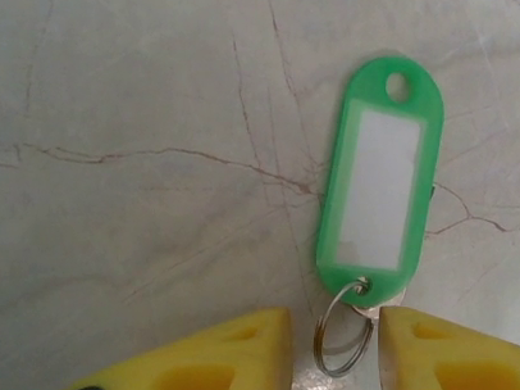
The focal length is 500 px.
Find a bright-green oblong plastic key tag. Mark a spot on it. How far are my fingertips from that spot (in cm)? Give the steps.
Where the fingertips would meet: pixel (333, 334), depth ≈ 9.3 cm
Bright-green oblong plastic key tag: pixel (386, 148), depth ≈ 10.0 cm
Forward = object depth − fingertip depth = 10.0 − 9.3 = 0.7 cm
Right of the fingertips ≈ 1.0 cm
Down from the fingertips ≈ -3.4 cm
Distance = √(forward² + right² + down²) = √(0.7² + 1.0² + (-3.4)²) = 3.6 cm
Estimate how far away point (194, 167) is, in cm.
8.4
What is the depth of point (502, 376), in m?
0.070
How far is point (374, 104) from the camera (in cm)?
9.7
